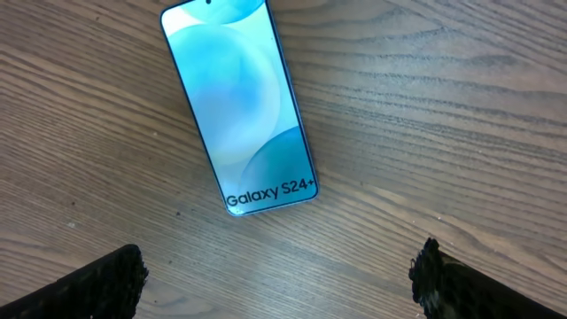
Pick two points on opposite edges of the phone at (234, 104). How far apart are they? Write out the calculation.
Actual span ≈ 7.4 cm
Opposite edges: (193, 116), (291, 88)
Span in pixels = sqrt((291 - 193)^2 + (116 - 88)^2) = 102 px
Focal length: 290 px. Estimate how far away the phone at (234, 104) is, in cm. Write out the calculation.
Depth = focal length * actual span / span in pixels = 290 * 7.4 / 102 = 21.0 cm
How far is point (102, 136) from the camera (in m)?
0.23
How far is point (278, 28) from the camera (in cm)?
19.7
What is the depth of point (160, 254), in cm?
25.5
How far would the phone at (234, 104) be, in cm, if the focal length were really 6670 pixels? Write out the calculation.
Depth = focal length * actual span / span in pixels = 6670 * 7.4 / 102 = 483.9 cm
